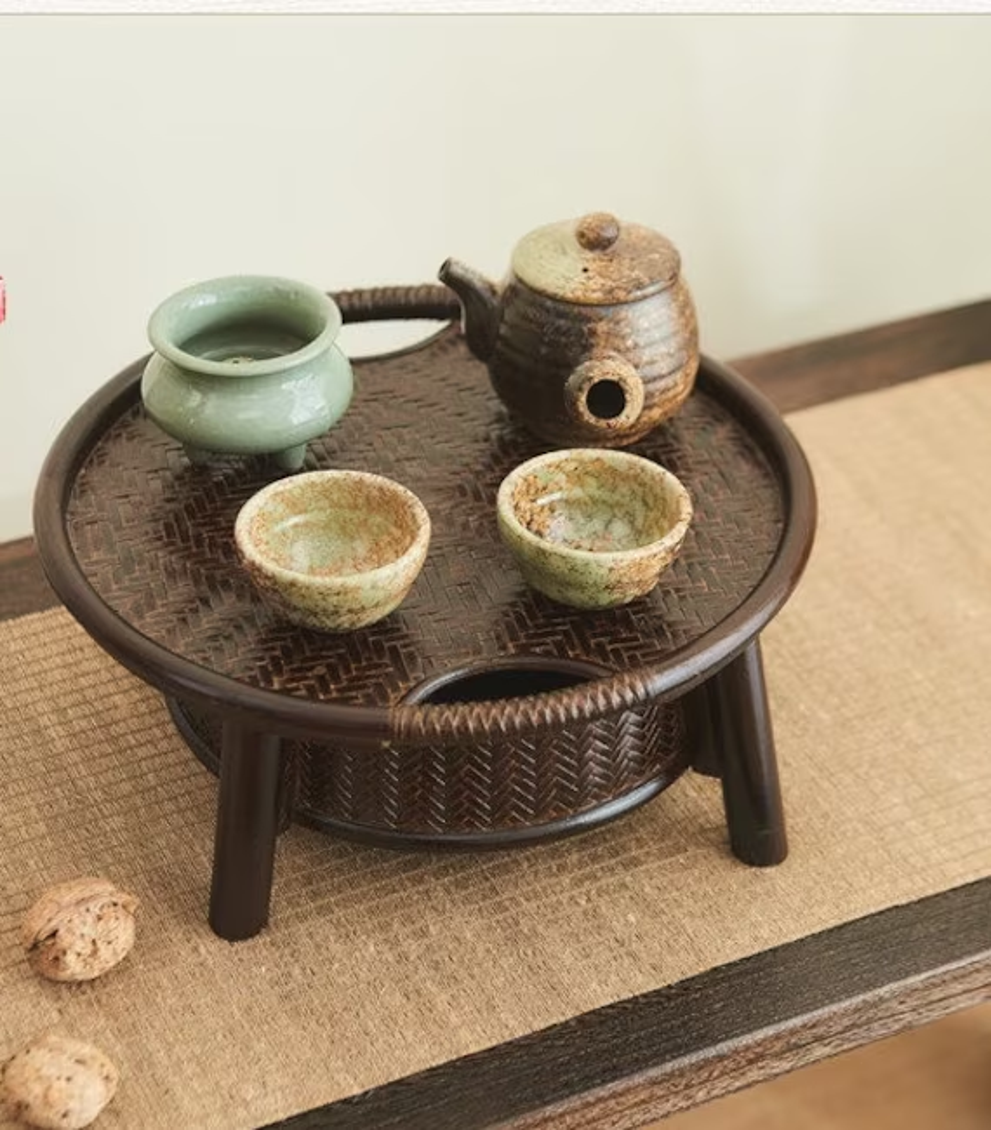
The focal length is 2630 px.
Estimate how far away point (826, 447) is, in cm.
129.7
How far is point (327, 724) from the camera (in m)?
0.913
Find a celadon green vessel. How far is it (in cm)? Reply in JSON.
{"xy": [247, 369], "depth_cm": 98.6}
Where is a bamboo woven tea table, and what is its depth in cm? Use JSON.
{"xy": [463, 631], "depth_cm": 96.3}
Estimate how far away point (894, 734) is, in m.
1.105
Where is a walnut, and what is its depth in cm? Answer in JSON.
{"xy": [79, 929], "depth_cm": 96.9}
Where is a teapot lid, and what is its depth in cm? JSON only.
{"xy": [595, 261], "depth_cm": 101.8}
